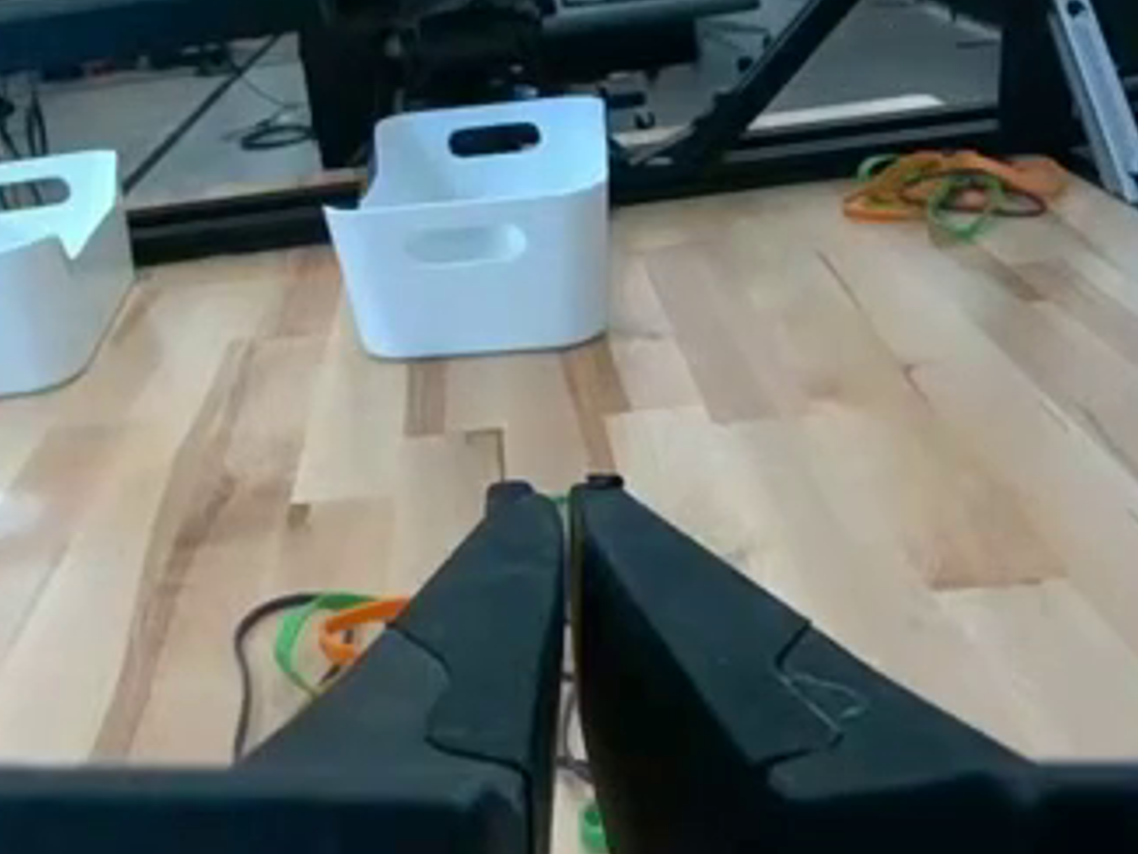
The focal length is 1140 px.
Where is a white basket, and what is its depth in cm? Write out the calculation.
Location: (470, 239)
Opposite edges: (335, 239), (604, 220)
Size in pixels = sqrt((604 - 335)**2 + (239 - 220)**2) = 270 px
Physical size ~ 12.5 cm
Depth = focal length * physical size / size in pixels = 1140 * 12.5 / 270 = 52.8 cm
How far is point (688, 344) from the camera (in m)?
0.546
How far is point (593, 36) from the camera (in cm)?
107.2
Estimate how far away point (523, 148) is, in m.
0.639
